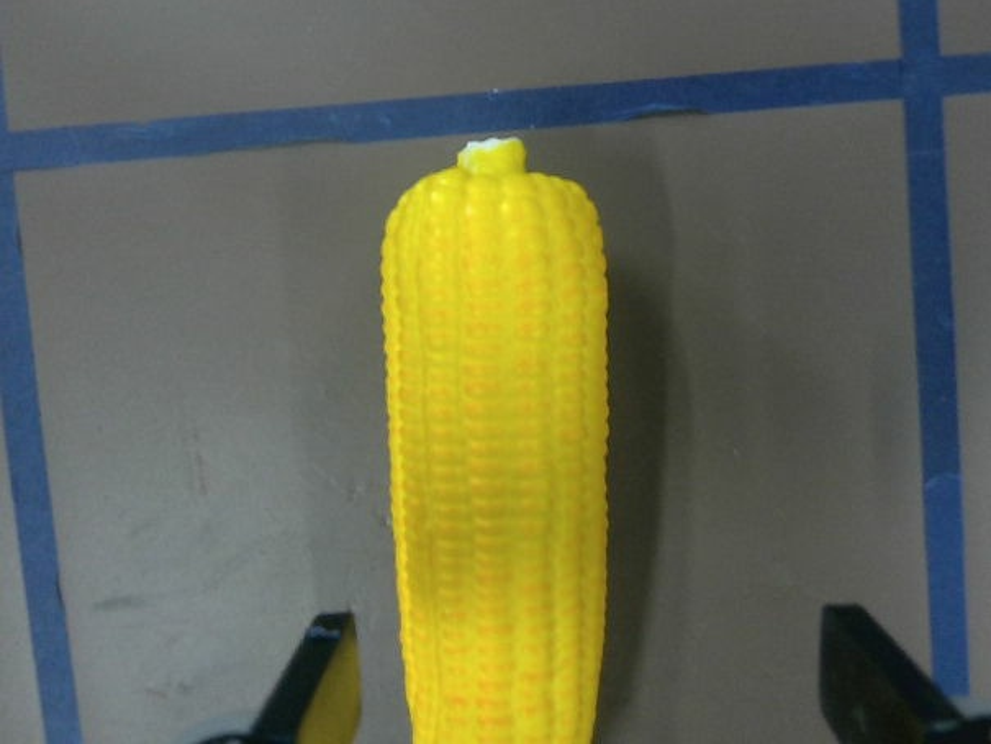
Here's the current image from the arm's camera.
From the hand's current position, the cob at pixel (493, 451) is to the left.
